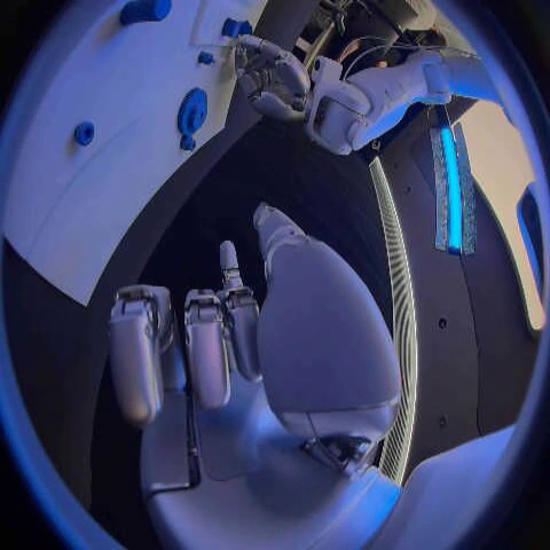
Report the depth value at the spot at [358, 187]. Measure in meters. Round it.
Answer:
It's about 1.46 m away.
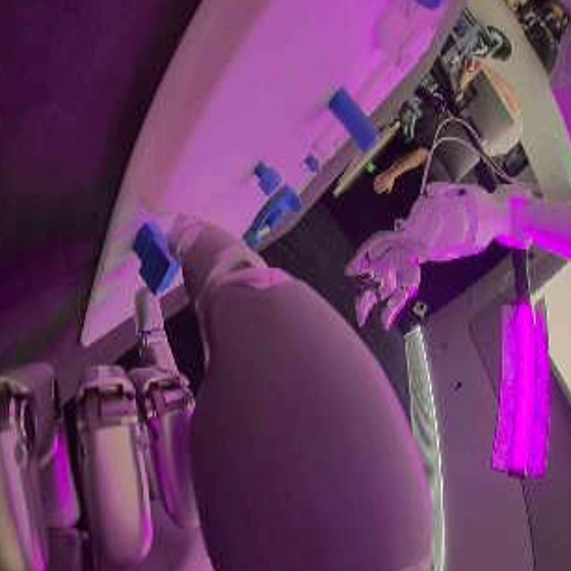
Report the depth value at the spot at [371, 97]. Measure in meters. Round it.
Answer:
It's about 0.28 m away.
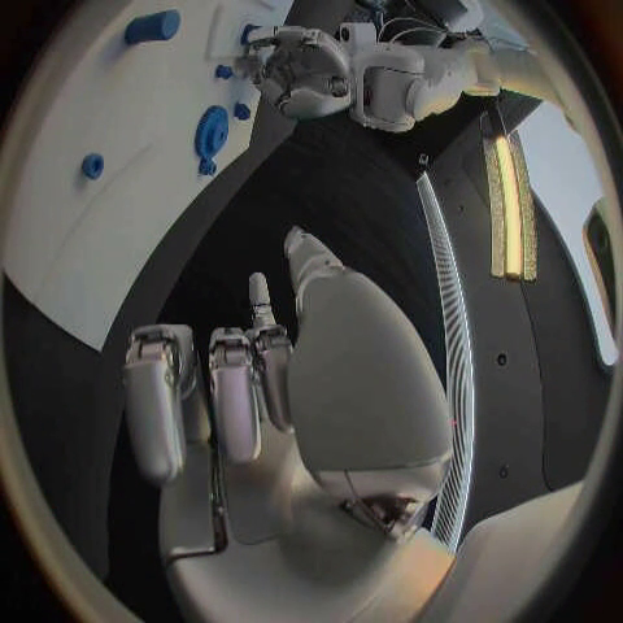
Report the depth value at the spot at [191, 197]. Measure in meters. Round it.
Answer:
It's about 0.21 m away.
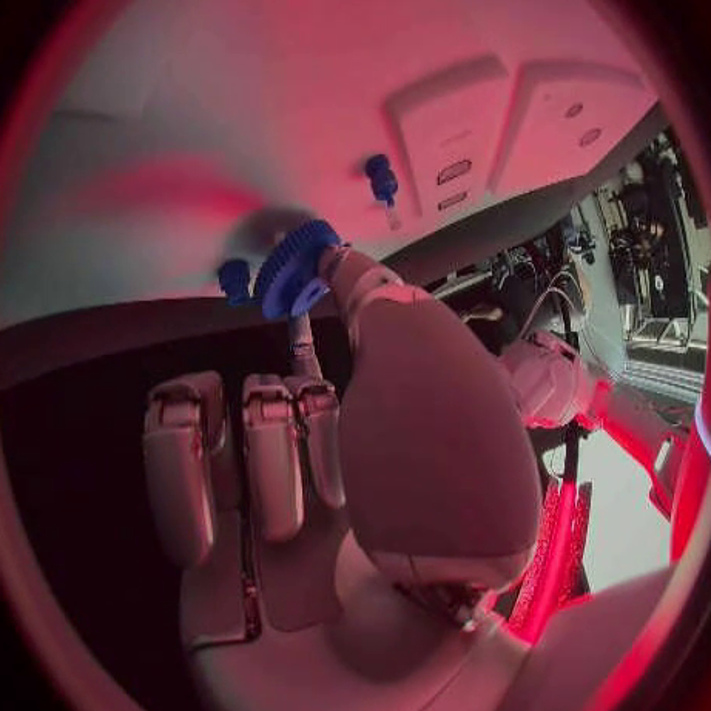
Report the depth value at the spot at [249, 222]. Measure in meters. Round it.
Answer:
It's about 0.10 m away.
